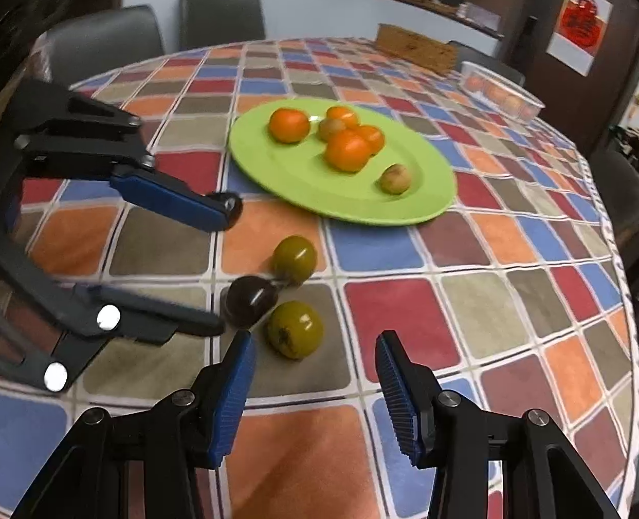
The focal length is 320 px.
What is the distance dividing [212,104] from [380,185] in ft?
0.778

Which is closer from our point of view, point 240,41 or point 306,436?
point 306,436

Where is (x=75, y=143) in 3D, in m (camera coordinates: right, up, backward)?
(-0.102, 0.048, -0.096)

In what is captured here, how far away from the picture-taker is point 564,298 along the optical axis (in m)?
0.240

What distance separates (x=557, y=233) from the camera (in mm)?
318

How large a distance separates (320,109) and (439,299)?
0.253 m

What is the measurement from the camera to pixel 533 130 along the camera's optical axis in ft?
2.166

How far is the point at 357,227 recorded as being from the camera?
0.239 meters

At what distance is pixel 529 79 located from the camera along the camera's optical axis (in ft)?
5.265

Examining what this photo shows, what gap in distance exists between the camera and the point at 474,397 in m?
0.163

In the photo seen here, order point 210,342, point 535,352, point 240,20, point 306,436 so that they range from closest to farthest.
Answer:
point 306,436, point 210,342, point 535,352, point 240,20

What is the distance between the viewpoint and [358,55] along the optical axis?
2.308 feet

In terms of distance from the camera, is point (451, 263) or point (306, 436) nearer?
point (306, 436)

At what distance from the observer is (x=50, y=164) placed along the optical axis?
90mm

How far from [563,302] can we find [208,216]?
307 mm

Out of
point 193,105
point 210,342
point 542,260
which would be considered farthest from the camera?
point 193,105

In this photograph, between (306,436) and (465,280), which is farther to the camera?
(465,280)

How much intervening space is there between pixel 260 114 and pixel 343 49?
628 mm

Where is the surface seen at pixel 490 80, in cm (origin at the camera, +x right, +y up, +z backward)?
(42.4, 43.7, -60.8)

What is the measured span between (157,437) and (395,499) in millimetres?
121

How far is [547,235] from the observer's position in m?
0.306

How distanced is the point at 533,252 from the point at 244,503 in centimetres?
32.6

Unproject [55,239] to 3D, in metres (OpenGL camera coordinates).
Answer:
(-0.193, 0.013, -0.172)
